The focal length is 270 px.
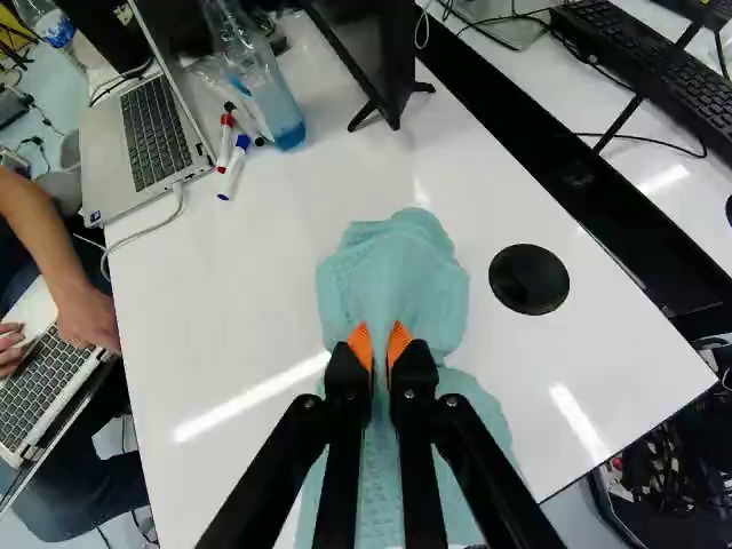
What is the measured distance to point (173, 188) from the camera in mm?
424

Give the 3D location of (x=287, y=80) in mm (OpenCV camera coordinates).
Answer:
(-162, -374, 493)

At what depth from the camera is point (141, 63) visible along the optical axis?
0.55 meters

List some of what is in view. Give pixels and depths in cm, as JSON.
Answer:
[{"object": "towel", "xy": [394, 269], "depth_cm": 18.6}, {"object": "bottle", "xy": [269, 97], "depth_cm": 35.7}, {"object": "table", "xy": [219, 309], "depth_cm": 35.5}]

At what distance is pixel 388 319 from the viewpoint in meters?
0.18

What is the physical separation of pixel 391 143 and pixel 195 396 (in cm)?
43.3

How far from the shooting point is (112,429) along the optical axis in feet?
3.50

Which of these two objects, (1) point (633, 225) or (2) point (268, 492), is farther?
(1) point (633, 225)

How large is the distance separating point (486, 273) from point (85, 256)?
0.81m

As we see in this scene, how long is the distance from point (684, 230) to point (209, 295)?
595 millimetres

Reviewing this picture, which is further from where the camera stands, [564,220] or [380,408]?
[564,220]

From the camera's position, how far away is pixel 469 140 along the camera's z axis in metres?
0.40

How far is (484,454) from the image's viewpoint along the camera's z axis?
0.327ft

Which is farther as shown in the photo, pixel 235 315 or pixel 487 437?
pixel 235 315

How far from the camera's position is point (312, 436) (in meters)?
0.12

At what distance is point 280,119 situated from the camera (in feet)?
1.27

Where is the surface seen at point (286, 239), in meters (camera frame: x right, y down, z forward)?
(-0.125, -0.064, 0.379)

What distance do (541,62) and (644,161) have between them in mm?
227
